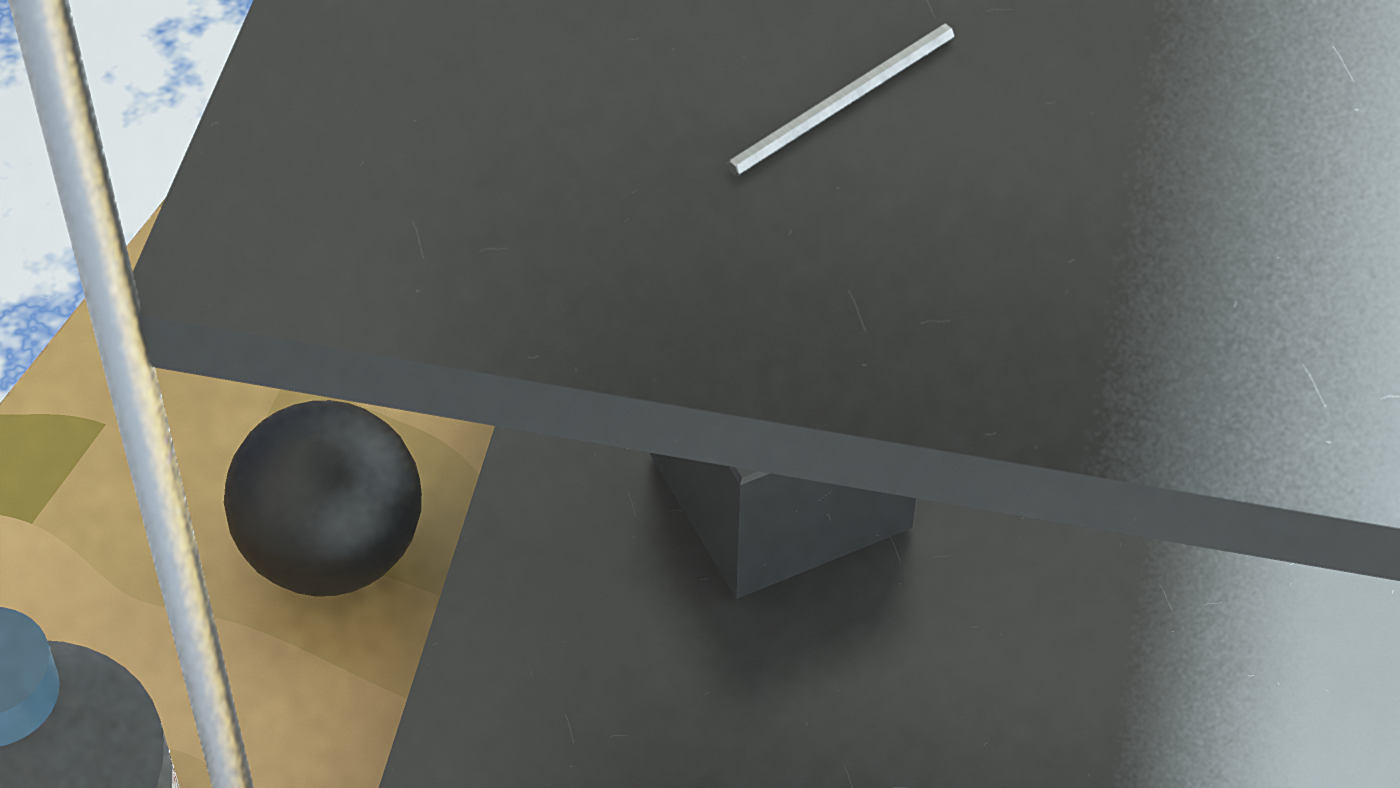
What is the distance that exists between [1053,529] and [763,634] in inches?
3.68

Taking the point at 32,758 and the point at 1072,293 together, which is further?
the point at 32,758

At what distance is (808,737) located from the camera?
764 mm

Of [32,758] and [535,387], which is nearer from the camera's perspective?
[535,387]

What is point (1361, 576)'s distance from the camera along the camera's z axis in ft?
2.623

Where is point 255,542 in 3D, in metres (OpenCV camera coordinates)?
(-0.126, 0.042, 0.777)

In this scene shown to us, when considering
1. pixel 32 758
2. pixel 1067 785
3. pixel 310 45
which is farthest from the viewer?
pixel 1067 785

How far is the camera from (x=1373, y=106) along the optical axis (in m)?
0.510

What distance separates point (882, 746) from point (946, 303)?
0.306m

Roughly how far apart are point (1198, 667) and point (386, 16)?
35.9 centimetres

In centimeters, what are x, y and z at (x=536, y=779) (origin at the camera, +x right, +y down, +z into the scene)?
(-4.5, 10.6, 75.5)

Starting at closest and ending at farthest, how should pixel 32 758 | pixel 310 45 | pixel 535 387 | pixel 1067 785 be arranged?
pixel 535 387
pixel 310 45
pixel 32 758
pixel 1067 785

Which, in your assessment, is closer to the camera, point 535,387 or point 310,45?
point 535,387

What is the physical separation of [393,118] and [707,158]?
58mm

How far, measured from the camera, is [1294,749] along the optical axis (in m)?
0.763

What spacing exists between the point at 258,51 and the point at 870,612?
33.0cm

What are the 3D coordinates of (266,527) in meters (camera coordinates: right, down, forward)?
(-0.122, 0.037, 0.772)

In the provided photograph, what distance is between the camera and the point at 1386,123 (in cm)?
50.7

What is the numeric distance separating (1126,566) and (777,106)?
32.9 cm

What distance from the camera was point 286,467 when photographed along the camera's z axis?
77.1cm

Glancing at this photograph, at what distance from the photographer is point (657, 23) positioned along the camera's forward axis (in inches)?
20.54

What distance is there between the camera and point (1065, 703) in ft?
2.533

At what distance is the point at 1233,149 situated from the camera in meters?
0.503
